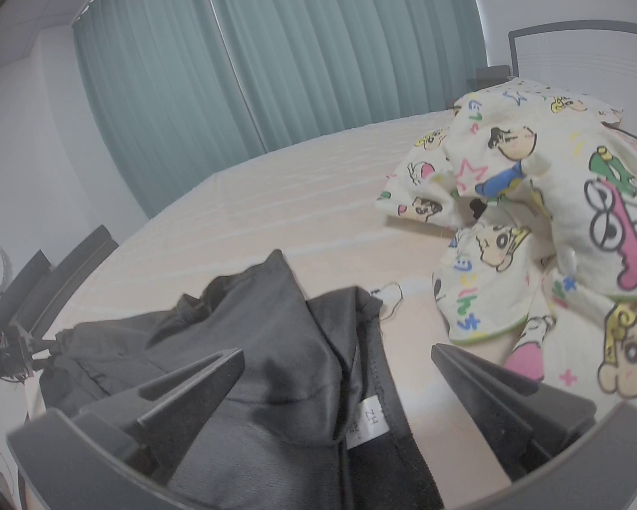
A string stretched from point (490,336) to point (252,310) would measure 0.169 meters.
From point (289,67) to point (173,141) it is 1.120 meters.
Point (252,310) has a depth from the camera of 0.171 meters.
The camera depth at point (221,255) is 0.281 meters.
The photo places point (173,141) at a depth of 1.375 meters.
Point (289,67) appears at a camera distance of 0.993 meters.
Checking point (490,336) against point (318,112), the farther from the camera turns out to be point (318,112).
